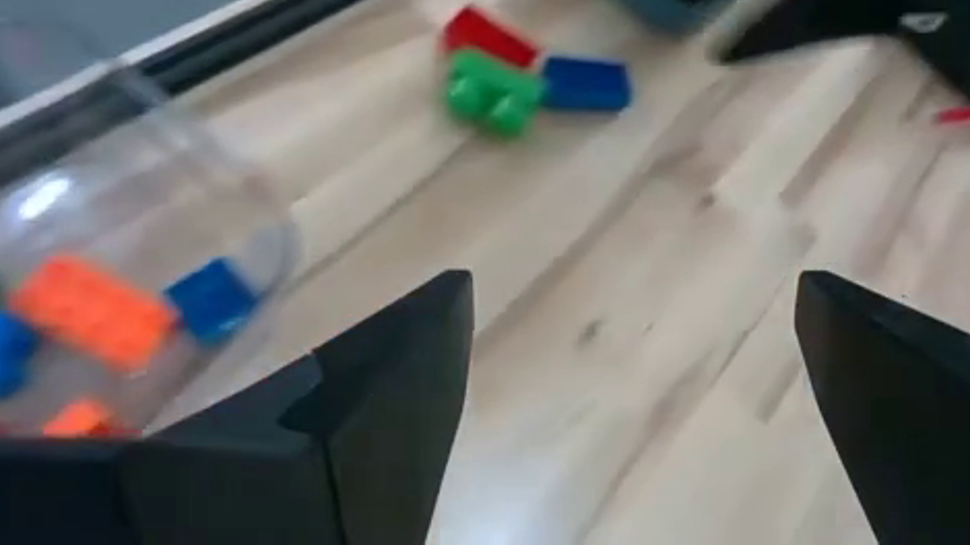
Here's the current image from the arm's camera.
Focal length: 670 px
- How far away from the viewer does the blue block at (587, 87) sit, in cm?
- 48.9 centimetres
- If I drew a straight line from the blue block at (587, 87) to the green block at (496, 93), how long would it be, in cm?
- 7.3 centimetres
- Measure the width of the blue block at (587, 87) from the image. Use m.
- 0.037 metres
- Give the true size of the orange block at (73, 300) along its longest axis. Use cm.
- 6.8 centimetres
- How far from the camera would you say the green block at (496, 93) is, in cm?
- 45.2 centimetres
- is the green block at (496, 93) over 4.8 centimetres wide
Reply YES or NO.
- YES
